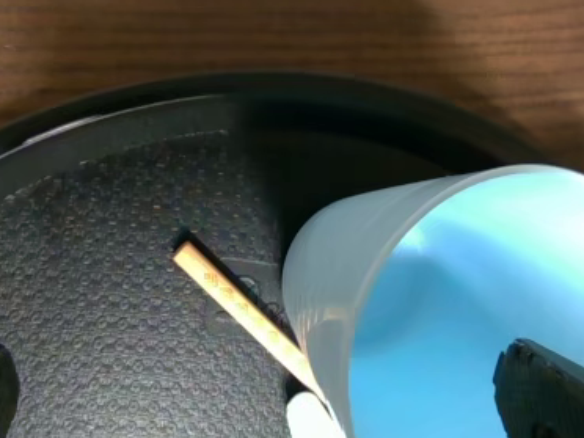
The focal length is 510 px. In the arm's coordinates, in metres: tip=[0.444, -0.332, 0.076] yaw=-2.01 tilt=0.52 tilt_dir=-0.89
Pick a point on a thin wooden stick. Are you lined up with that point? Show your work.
Thin wooden stick: pixel (193, 261)
Spot straight below the gripper: (202, 294)
Gap right in the image ≈ -0.003 m
Gap up in the image ≈ 0.011 m
Image right, in the arm's axes = (cos(yaw), sin(yaw)) = (cos(-2.01), sin(-2.01)) = (-0.425, -0.905)
Image up, in the arm's axes = (-sin(yaw), cos(yaw)) = (0.905, -0.425)
Move = gap right × image right + gap up × image up = -0.003 × (-0.425, -0.905) + 0.011 × (0.905, -0.425) = (0.011, -0.002) m
Target = tip + move = (0.444, -0.332) + (0.011, -0.002) = (0.455, -0.334) m
Length of the move = √(0.011² + (-0.002)²) = 0.011 m
Lined up (within 0.02 m)? 0.011 < 0.02, so yes
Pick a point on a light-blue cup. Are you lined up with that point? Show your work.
Light-blue cup: pixel (448, 266)
Spot straight below the gripper: (202, 294)
Gap right in the image ≈ 0.075 m
Gap up in the image ≈ 0.011 m
Image right, in the arm's axes = (cos(yaw), sin(yaw)) = (cos(-2.01), sin(-2.01)) = (-0.425, -0.905)
Image up, in the arm's axes = (-sin(yaw), cos(yaw)) = (0.905, -0.425)
Move = gap right × image right + gap up × image up = 0.075 × (-0.425, -0.905) + 0.011 × (0.905, -0.425) = (-0.022, -0.073) m
Target = tip + move = (0.444, -0.332) + (-0.022, -0.073) = (0.422, -0.405) m
Length of the move = √((-0.022)² + (-0.073)²) = 0.076 m
Lined up (within 0.02 m)? 0.076 ≥ 0.02, so no
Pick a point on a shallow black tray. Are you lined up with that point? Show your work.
Shallow black tray: pixel (8, 251)
Spot straight below the gripper: (202, 294)
Gap right in the image ≈ -0.059 m
Gap up in the image ≈ 0.014 m
Image right, in the arm's axes = (cos(yaw), sin(yaw)) = (cos(-2.01), sin(-2.01)) = (-0.425, -0.905)
Image up, in the arm's axes = (-sin(yaw), cos(yaw)) = (0.905, -0.425)
Move = gap right × image right + gap up × image up = -0.059 × (-0.425, -0.905) + 0.014 × (0.905, -0.425) = (0.038, 0.047) m
Target = tip + move = (0.444, -0.332) + (0.038, 0.047) = (0.482, -0.285) m
Length of the move = √(0.038² + 0.047²) = 0.060 m
Lined up (within 0.02 m)? 0.060 ≥ 0.02, so no
